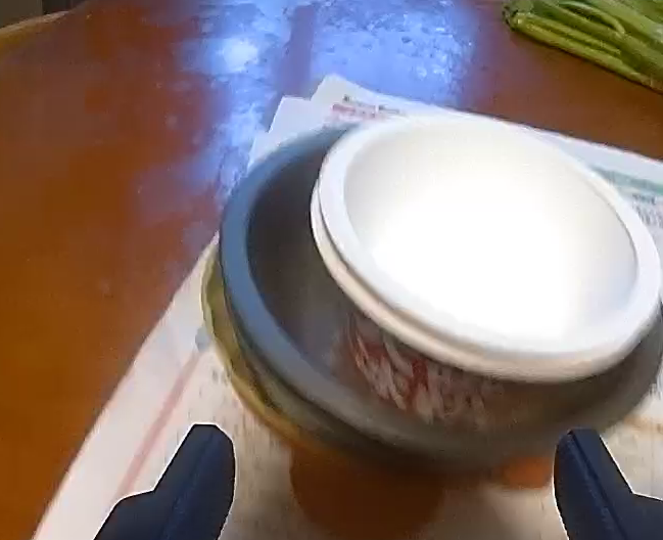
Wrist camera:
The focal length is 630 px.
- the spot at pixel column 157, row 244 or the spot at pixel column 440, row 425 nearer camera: The spot at pixel column 440, row 425
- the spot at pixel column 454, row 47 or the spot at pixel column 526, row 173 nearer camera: The spot at pixel column 526, row 173
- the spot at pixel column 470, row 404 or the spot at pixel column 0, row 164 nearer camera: The spot at pixel column 470, row 404
